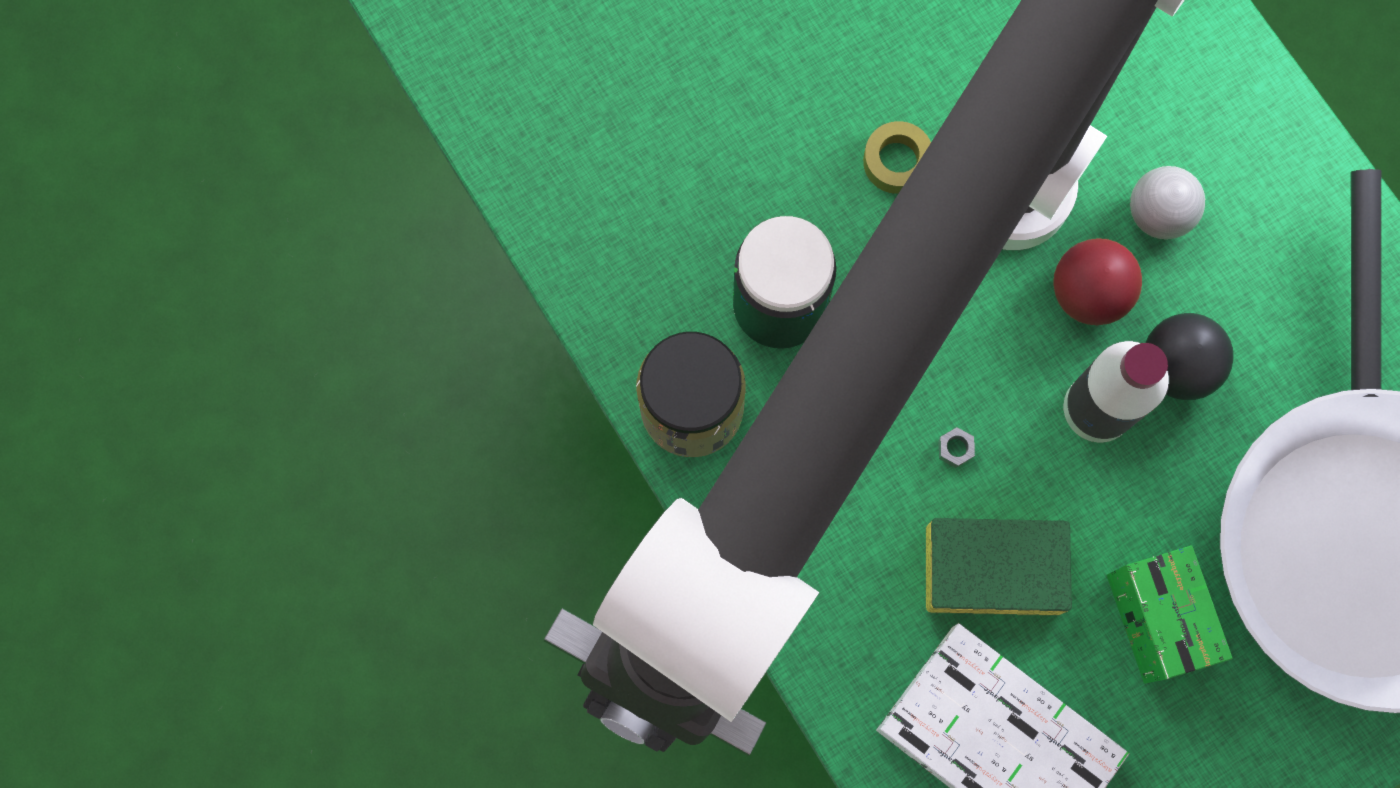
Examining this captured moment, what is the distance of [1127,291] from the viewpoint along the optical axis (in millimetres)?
1323

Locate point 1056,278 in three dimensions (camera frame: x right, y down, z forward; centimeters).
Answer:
(27.3, -8.9, 134.6)

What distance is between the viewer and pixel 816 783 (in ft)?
7.05

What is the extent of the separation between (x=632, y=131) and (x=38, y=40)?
4.228 ft

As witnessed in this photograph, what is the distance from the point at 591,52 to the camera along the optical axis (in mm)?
1428

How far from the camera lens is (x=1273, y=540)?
133.8 centimetres

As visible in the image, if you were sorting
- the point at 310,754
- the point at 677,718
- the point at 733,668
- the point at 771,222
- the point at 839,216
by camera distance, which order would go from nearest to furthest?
the point at 733,668 → the point at 677,718 → the point at 771,222 → the point at 839,216 → the point at 310,754

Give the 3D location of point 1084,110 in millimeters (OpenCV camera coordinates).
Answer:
(183, -135, 836)

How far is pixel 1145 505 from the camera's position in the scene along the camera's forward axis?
1348mm

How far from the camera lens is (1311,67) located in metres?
2.34

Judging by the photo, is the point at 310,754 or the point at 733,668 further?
the point at 310,754

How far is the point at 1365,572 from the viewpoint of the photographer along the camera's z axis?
1332 mm

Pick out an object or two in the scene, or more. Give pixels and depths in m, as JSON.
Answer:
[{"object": "sponge", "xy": [998, 566], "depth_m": 1.299}, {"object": "jar", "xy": [691, 394], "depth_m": 1.267}]

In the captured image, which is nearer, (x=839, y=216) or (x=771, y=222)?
(x=771, y=222)

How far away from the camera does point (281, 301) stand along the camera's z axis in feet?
7.49

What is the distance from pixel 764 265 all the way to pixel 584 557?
3.310ft

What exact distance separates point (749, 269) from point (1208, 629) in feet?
1.38

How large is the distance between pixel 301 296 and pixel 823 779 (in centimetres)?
90.9
